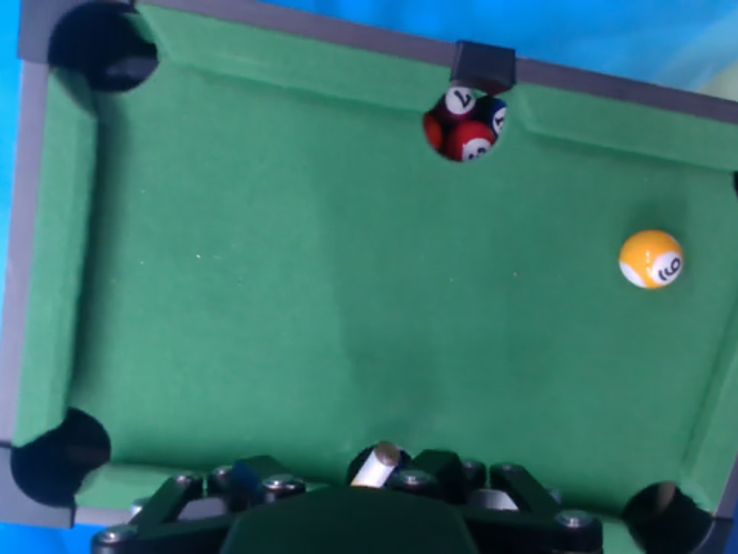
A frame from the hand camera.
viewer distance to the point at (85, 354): 30.2 centimeters.
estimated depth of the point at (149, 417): 31.4 centimeters.
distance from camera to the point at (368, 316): 31.4 centimeters.
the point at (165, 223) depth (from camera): 29.2 centimeters.
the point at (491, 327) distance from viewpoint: 32.2 centimeters.
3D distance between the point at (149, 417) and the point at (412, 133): 17.2 centimeters.
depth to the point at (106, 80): 29.2 centimeters.
